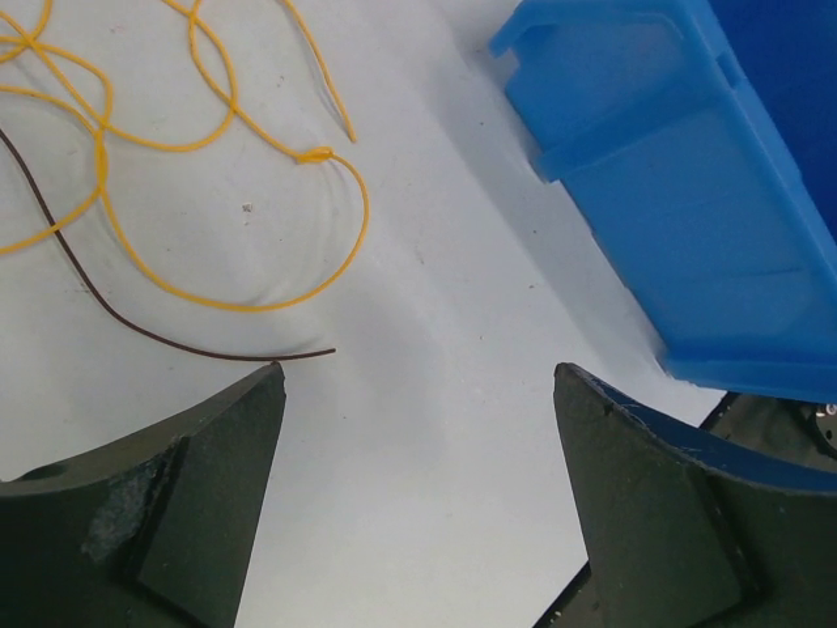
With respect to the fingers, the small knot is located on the left.
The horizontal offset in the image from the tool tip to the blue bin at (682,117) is 3.9 inches right.
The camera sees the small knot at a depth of 9.0 inches.
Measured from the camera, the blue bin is 7.5 inches away.
